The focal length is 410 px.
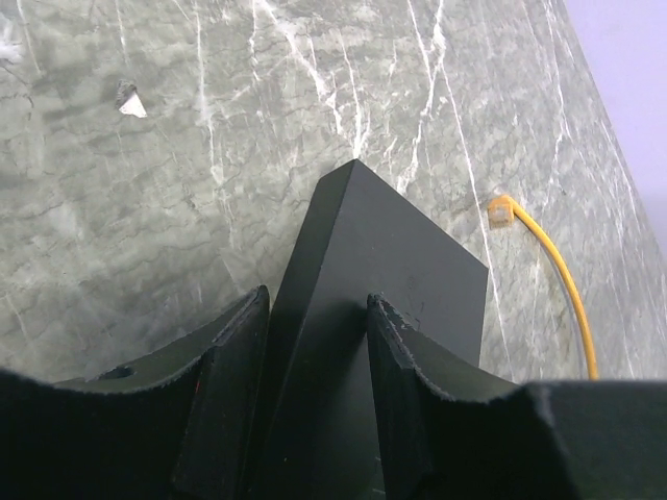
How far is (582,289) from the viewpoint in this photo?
35.2cm

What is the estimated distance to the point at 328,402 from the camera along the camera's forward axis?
13.6 cm

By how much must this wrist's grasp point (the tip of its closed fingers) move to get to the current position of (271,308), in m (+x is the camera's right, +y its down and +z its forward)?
(-0.017, 0.004, 0.006)

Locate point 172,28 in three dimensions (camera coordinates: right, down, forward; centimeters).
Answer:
(-6.2, -8.6, 15.6)

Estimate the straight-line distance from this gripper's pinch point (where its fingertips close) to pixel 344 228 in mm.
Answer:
29

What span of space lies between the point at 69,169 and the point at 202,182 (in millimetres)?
42

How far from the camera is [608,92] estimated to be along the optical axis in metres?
0.547

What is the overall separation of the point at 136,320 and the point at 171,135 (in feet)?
0.218

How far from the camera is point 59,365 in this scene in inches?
4.37

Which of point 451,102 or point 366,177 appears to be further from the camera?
point 451,102

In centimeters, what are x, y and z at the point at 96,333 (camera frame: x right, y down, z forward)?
(-6.9, 2.4, 11.8)

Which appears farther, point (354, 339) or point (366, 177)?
point (366, 177)

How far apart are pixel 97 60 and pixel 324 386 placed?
5.23 inches

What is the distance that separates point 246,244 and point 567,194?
0.342 metres

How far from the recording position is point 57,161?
121 mm

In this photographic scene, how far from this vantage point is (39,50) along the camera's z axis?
0.410ft

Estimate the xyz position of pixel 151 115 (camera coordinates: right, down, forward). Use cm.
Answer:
(-6.4, -4.9, 14.3)

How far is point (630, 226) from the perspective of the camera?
19.28 inches

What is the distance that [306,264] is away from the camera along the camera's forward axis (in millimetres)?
153

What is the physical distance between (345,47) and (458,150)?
0.101 m

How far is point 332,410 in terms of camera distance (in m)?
0.136

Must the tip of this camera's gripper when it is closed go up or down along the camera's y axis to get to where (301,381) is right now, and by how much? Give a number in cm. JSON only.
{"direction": "down", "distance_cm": 2.4}

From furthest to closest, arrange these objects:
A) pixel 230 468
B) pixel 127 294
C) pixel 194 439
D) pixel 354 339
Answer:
1. pixel 354 339
2. pixel 127 294
3. pixel 230 468
4. pixel 194 439

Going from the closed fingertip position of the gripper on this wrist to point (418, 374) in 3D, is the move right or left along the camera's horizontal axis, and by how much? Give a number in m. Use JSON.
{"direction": "right", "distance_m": 0.022}

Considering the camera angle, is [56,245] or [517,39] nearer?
[56,245]

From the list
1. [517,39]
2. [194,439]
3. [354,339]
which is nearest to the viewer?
[194,439]

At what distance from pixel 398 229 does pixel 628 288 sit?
1.298ft
